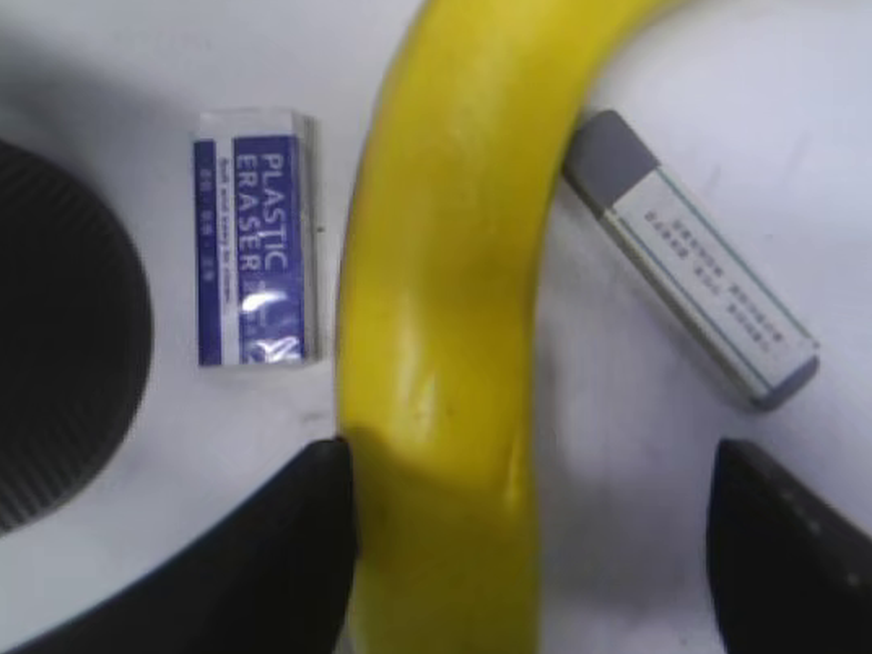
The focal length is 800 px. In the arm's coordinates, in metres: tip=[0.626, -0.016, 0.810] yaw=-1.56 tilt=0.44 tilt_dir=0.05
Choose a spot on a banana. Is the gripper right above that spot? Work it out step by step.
Banana: pixel (485, 88)
Where the gripper would land: (528, 482)
Error right in the picture ~ -0.007 m
Error up in the picture ~ 0.064 m
Picture right, in the arm's axes = (cos(yaw), sin(yaw)) = (cos(-1.56), sin(-1.56)) = (0.011, -1.000)
Picture up, in the arm's axes = (-sin(yaw), cos(yaw)) = (1.000, 0.011)
Move = error right * picture right + error up * picture up = -0.007 * (0.011, -1.000) + 0.064 * (1.000, 0.011) = (0.064, 0.008) m
Goal = tip + move = (0.626, -0.016) + (0.064, 0.008) = (0.690, -0.008) m
Distance to move = sqrt(0.064**2 + 0.008**2) = 0.064 m
Lined up (within 0.02 m)? 0.064 >= 0.02, so no
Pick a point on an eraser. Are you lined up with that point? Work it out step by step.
Eraser: pixel (257, 303)
Where the gripper would land: (528, 482)
Error right in the picture ~ -0.051 m
Error up in the picture ~ 0.030 m
Picture right, in the arm's axes = (cos(yaw), sin(yaw)) = (cos(-1.56), sin(-1.56)) = (0.011, -1.000)
Picture up, in the arm's axes = (-sin(yaw), cos(yaw)) = (1.000, 0.011)
Move = error right * picture right + error up * picture up = -0.051 * (0.011, -1.000) + 0.030 * (1.000, 0.011) = (0.029, 0.051) m
Goal = tip + move = (0.626, -0.016) + (0.029, 0.051) = (0.655, 0.035) m
Distance to move = sqrt(0.029**2 + 0.051**2) = 0.059 m
Lined up (within 0.02 m)? 0.059 >= 0.02, so no
